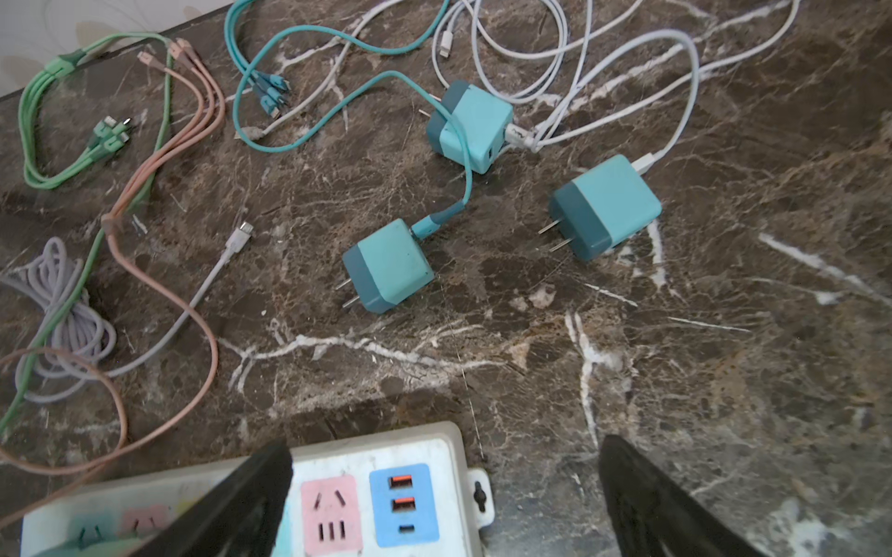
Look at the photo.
Q1. Is the gripper lined up with the teal plug located at (388, 269) to within 50 millimeters? (yes/no)
A1. yes

Q2. Should the hand be moved left or right to match up with the long white power strip located at (385, 494)?
A2. Pretty sure it's left.

Q3. Distance from the jaw tips to the small white plug located at (447, 33) along the approach axis? Roughly is fine.
A3. Roughly 232 millimeters ahead of the tips.

Q4. After a 50 millimeters push forward along its pointing axis, is the end effector still shy of the teal plug located at (388, 269)? (yes/no)
A4. yes

